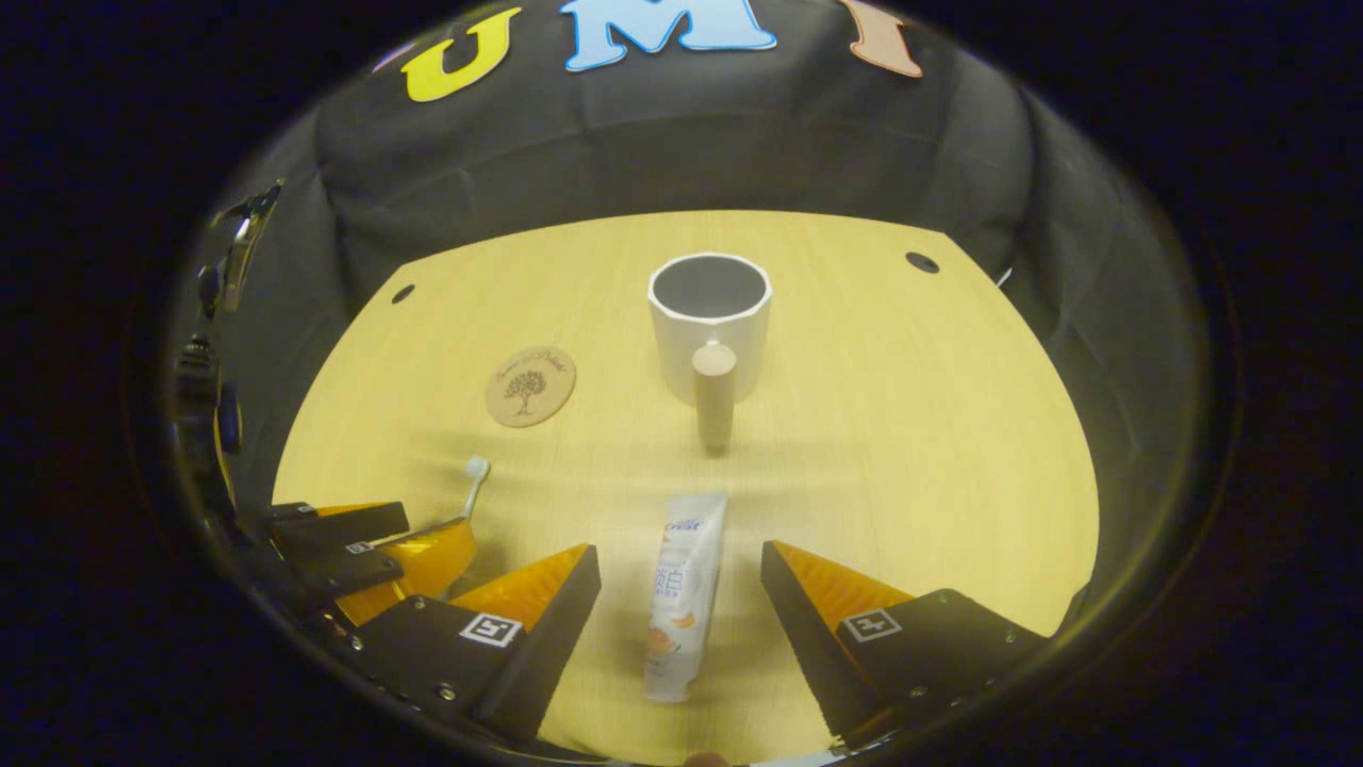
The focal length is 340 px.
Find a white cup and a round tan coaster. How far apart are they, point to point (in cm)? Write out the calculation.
White cup: at (707, 289), depth ≈ 25.0 cm
Round tan coaster: at (532, 381), depth ≈ 29.4 cm
Offset in the image plane ≈ 17.5 cm
Depth offset = 29.4 - 25.0 = 4.4 cm
Total distance = √(offset in the image plane² + depth offset²) = √(17.5² + 4.4²) = 18.0 cm
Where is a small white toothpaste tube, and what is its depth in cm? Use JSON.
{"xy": [688, 557], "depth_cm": 17.0}
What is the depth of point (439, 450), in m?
0.259
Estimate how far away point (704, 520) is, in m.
0.188
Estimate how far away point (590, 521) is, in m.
0.219
